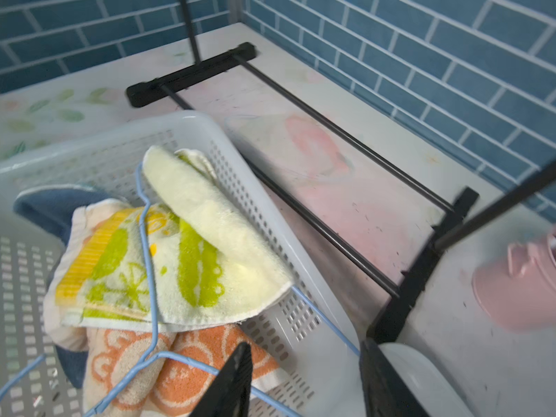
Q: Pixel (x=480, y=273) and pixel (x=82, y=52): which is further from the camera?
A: Pixel (x=82, y=52).
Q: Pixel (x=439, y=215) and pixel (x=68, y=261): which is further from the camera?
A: Pixel (x=439, y=215).
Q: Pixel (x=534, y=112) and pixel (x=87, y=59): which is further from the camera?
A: Pixel (x=87, y=59).
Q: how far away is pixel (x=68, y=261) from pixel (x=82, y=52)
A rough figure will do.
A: 0.54 meters.
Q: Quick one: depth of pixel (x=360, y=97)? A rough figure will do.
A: 0.59 meters.
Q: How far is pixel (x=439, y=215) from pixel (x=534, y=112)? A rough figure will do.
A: 0.22 meters.
